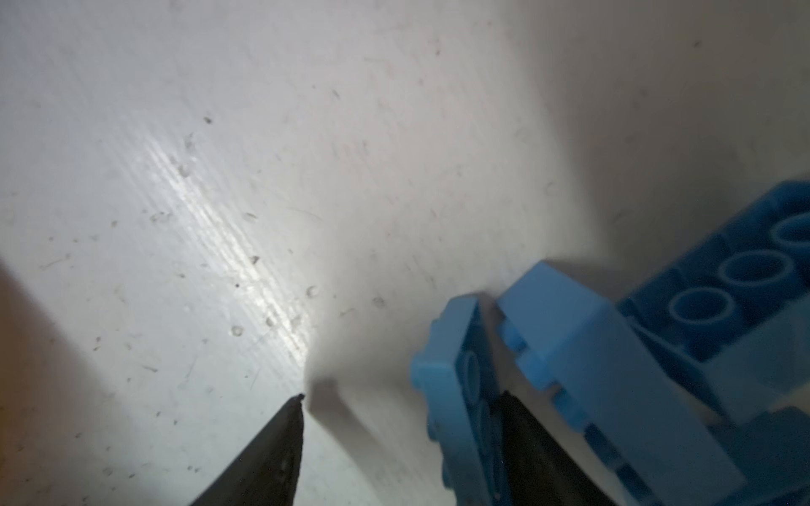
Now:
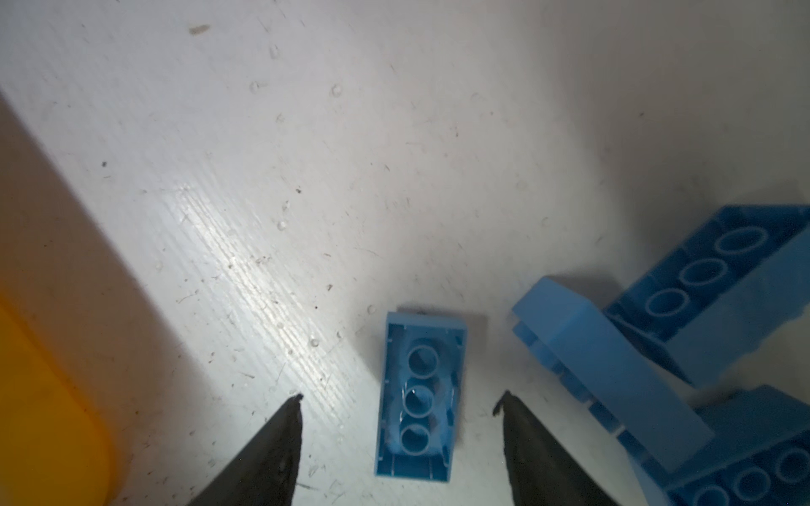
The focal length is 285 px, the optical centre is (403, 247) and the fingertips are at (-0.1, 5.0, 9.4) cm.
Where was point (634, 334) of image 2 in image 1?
[656, 346]
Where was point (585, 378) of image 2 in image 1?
[588, 404]
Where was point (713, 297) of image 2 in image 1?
[773, 305]
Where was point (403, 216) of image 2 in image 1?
[358, 167]
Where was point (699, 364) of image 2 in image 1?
[743, 394]
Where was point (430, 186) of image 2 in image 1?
[396, 126]
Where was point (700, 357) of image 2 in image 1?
[747, 385]
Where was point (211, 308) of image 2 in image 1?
[91, 279]
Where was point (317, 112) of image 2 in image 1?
[233, 0]
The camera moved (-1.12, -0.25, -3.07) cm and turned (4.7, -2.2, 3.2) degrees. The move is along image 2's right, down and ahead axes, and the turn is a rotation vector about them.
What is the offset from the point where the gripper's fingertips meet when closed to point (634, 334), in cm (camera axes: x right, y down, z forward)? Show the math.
Same point in image 1: (656, 346)
Lens distortion: small
Without the rotation = (656, 346) rotated by (-4.7, 2.2, -3.2) degrees = (691, 361)
Disparity in x = 691 − 634 = 57 px
Pixels from centre = 691 − 403 = 288 px
Depth = (focal length × move right − pixels from centre × move ahead) / disparity = (285 × (-1.12) − 288 × (-3.07)) / 57 = (-319.2 − (-884.16)) / 57 = 564.96 / 57 = 9.9 cm
Right of the camera ≈ 8.0 cm
Down from the camera ≈ 2.8 cm
Offset = (right, down, depth) − fingertips = (8.0, 2.8, 9.9) − (-0.1, 5.0, 9.4) = (8.1, -2.2, 0.5) cm
Is that point where the fingertips would close? no
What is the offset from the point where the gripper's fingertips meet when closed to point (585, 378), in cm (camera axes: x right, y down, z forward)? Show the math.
Same point in image 1: (588, 404)
Lens distortion: small
Without the rotation = (588, 404) rotated by (-4.7, 2.2, -3.2) degrees = (624, 429)
Disparity in y = 429 − 378 = 51 px
Pixels from centre = 429 − 247 = 182 px
Depth = (focal length × move down − pixels from centre × move ahead) / disparity = (285 × (-0.25) − 182 × (-3.07)) / 51 = (-71.25 − (-558.74)) / 51 = 487.49 / 51 = 9.6 cm
Right of the camera ≈ 6.1 cm
Down from the camera ≈ 4.1 cm
Offset = (right, down, depth) − fingertips = (6.1, 4.1, 9.6) − (-0.1, 5.0, 9.4) = (6.2, -0.9, 0.2) cm
Is that point where the fingertips would close? no
